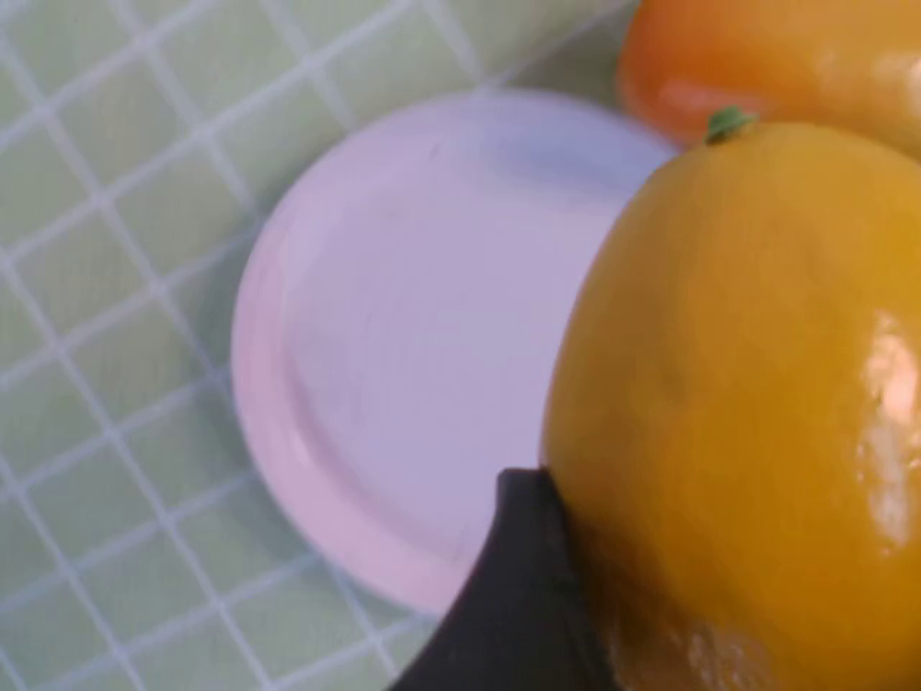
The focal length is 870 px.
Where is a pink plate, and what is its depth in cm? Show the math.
Location: (418, 267)
Endpoints: (314, 543), (509, 92)
Size in the image = sqrt((509 - 314)^2 + (543 - 92)^2) = 491 px
Physical size: about 16.9 cm
Distance from the camera = focal length * physical size / size in the image = 870 * 16.9 / 491 = 29.9 cm
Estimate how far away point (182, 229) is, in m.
0.323
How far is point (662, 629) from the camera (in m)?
0.096
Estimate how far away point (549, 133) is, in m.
0.289
